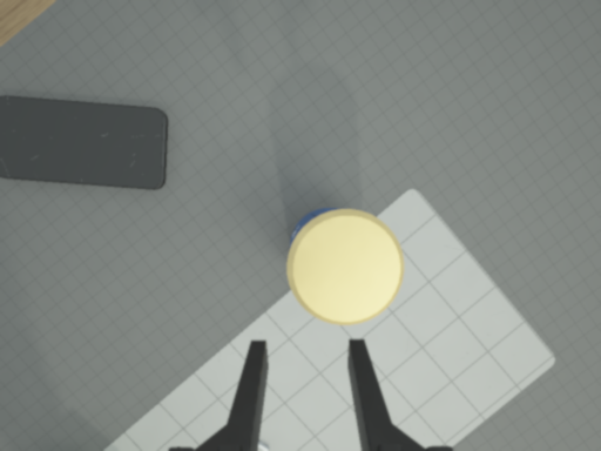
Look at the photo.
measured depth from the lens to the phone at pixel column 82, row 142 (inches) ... 10.7
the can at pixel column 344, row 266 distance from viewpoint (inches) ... 7.0
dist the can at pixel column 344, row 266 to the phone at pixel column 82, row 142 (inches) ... 10.6
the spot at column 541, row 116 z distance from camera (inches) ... 11.2
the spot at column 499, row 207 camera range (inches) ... 11.4
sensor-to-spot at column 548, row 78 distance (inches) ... 11.1
